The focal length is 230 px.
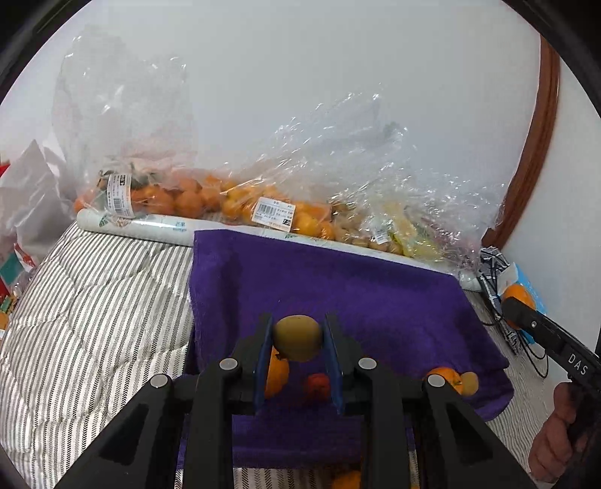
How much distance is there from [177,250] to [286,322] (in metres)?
0.199

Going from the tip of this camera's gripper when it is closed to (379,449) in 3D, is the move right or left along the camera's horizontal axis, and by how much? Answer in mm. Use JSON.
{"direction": "right", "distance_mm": 21}

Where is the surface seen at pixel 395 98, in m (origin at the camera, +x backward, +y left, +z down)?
(-0.296, -0.169, -0.278)

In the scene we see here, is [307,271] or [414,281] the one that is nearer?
[307,271]

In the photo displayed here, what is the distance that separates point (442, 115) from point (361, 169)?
0.750ft

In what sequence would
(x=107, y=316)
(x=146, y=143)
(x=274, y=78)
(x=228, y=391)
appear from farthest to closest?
(x=274, y=78) → (x=146, y=143) → (x=107, y=316) → (x=228, y=391)

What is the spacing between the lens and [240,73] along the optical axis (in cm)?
24.8

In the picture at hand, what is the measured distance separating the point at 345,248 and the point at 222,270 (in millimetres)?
147

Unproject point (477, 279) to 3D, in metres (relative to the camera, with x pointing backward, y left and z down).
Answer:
(-0.331, -0.335, 0.034)

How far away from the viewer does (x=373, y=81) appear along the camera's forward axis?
0.907ft

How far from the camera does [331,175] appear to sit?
32.5 cm

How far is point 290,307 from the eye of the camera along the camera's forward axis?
0.225 meters

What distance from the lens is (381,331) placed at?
8.95 inches

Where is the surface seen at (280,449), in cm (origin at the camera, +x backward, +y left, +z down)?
(-10.5, 1.0, 11.4)

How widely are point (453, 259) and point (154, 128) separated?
45.3 centimetres

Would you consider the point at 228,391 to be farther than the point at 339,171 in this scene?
No

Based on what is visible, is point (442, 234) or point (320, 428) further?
point (442, 234)

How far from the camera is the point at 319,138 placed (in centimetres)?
29.3

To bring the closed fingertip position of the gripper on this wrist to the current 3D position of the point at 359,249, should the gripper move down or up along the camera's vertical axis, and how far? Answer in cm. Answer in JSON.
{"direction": "up", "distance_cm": 4.9}

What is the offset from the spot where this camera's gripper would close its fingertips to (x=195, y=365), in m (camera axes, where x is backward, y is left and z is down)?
(-0.003, 0.068, 0.035)

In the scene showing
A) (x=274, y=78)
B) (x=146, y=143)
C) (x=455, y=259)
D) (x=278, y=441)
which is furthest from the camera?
(x=455, y=259)

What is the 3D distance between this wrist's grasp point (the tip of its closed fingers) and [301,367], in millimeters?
72

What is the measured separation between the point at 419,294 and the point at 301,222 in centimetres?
19.1

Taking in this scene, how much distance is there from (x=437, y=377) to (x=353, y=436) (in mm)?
119

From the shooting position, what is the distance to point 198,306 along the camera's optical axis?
15.9cm

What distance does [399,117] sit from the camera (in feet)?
1.043

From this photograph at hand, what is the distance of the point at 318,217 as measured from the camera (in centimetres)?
32.3
